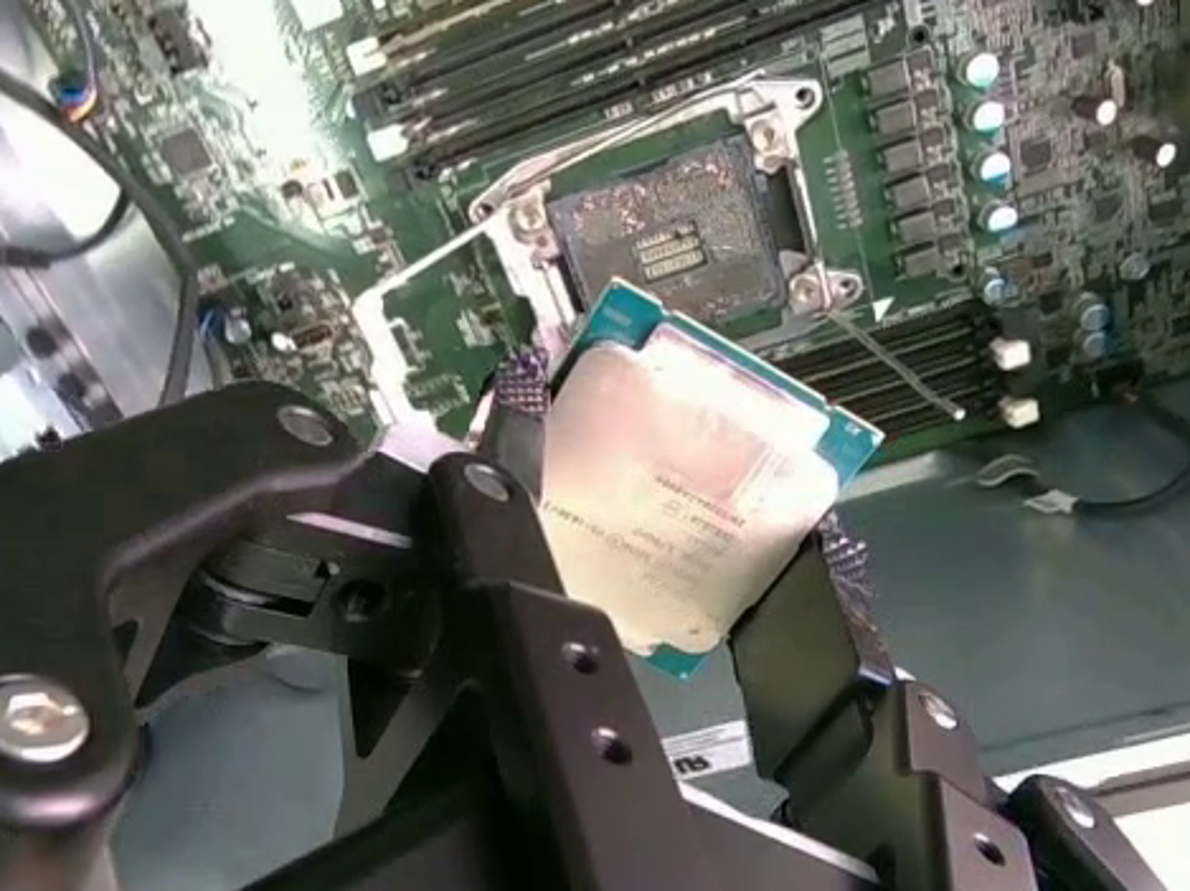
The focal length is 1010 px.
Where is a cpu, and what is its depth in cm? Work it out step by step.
Pixel: (696, 470)
Opposite edges: (545, 414), (787, 559)
Size in pixels = sqrt((787 - 545)**2 + (559 - 414)**2) = 282 px
Real size ~ 4.2 cm
Depth = focal length * real size / size in pixels = 1010 * 4.2 / 282 = 15.0 cm
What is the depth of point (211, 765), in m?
0.334
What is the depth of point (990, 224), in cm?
28.1
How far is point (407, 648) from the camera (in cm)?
11.0
